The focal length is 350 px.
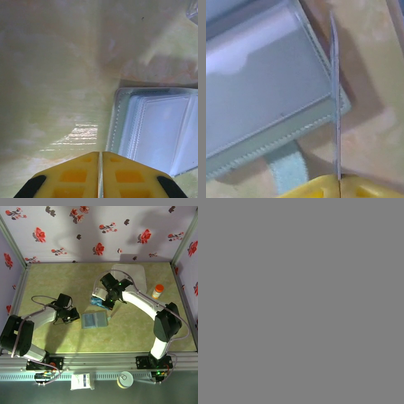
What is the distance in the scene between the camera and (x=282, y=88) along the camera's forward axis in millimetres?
211

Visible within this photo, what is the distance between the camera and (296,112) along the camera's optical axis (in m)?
0.214

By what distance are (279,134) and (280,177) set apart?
0.097 ft

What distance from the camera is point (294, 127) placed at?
0.708 ft

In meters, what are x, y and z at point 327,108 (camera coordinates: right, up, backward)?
(0.014, -0.005, -0.213)

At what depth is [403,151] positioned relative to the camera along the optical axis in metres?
0.225

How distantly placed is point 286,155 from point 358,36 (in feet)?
0.280

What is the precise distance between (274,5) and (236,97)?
0.058m

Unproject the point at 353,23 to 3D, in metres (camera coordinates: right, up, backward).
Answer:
(0.030, 0.046, -0.211)

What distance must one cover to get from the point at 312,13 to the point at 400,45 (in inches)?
2.30

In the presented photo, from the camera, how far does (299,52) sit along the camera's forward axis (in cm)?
20.7

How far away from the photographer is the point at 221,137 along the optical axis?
21.8 centimetres

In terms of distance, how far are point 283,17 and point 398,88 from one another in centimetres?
8.4

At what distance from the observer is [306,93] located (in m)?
0.212

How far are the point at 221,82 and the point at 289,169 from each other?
6.7 centimetres

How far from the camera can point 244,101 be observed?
21.4cm

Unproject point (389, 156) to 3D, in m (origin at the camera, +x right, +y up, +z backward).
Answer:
(0.054, -0.036, -0.226)

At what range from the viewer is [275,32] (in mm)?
205
